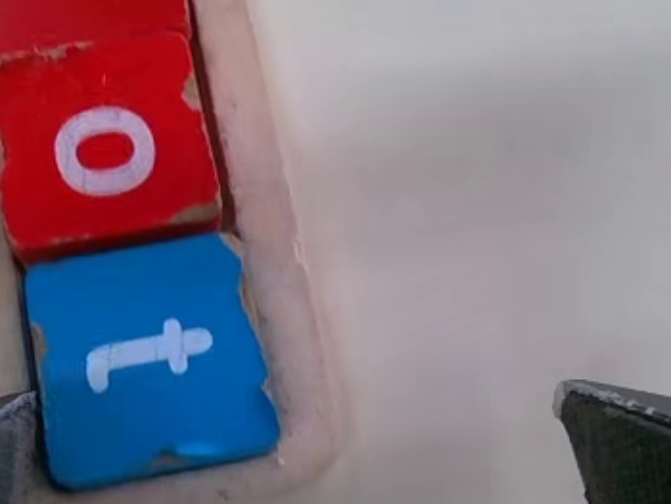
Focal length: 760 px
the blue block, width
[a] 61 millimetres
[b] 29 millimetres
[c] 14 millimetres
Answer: [b]
